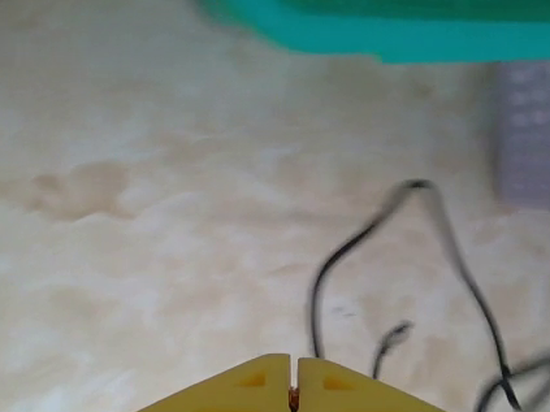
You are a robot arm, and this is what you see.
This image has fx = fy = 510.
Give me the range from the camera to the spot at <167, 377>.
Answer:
Seen from the camera, the spot at <167, 377> lies at a depth of 10 inches.
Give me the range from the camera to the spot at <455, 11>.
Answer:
Seen from the camera, the spot at <455, 11> lies at a depth of 13 inches.
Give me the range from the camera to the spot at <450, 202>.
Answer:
Seen from the camera, the spot at <450, 202> lies at a depth of 14 inches.
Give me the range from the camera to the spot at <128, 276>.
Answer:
Seen from the camera, the spot at <128, 276> lies at a depth of 10 inches.
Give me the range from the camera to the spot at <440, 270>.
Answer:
Seen from the camera, the spot at <440, 270> lies at a depth of 13 inches.
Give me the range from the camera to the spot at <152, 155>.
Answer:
Seen from the camera, the spot at <152, 155> lies at a depth of 10 inches.
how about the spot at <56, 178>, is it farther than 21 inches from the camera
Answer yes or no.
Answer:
no
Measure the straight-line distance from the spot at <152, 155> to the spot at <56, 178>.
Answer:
Between the spot at <152, 155> and the spot at <56, 178>, the distance is 2 inches.
